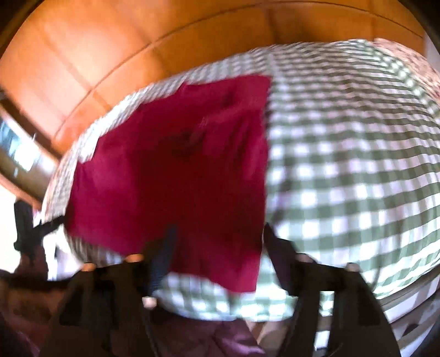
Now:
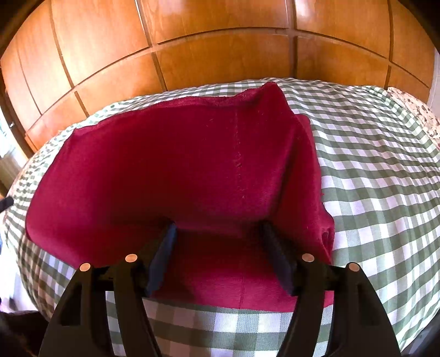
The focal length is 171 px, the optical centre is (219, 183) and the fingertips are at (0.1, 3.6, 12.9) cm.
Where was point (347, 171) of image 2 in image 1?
[300, 119]
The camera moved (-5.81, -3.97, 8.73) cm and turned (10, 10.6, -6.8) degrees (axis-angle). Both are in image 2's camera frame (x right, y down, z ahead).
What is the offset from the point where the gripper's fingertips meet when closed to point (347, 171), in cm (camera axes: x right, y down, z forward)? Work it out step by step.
Same point in image 1: (300, 119)
Lens distortion: too large to triangulate
Estimated depth ≈ 14.7 cm
Right of the camera ≈ 13.9 cm
Down from the camera ≈ -1.3 cm
From the fingertips = (right, down, depth) − fingertips = (13.9, -1.3, 14.7) − (0.1, 3.6, 12.9) = (13.8, -4.9, 1.8) cm
If I closed now, would that point be between the fingertips? no
